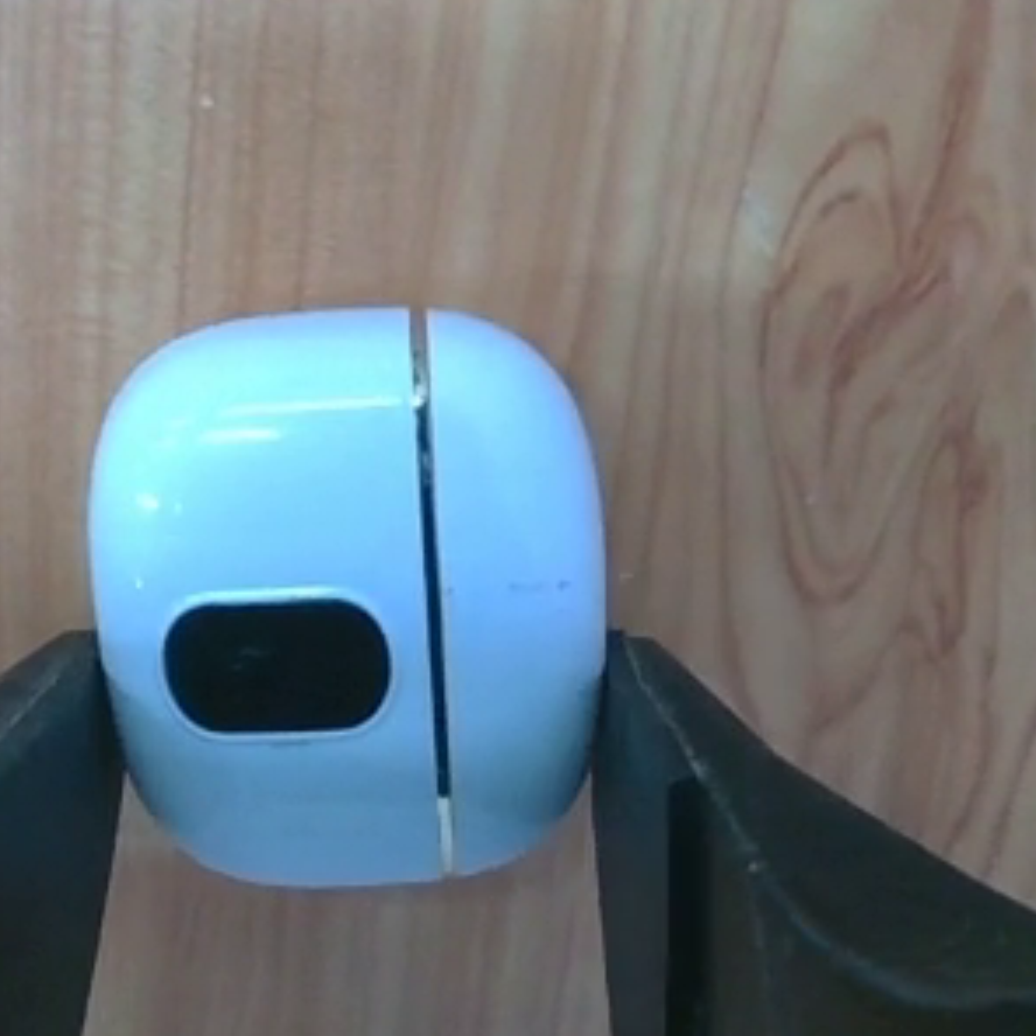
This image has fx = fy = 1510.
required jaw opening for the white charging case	4.3 cm
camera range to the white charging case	12.2 cm
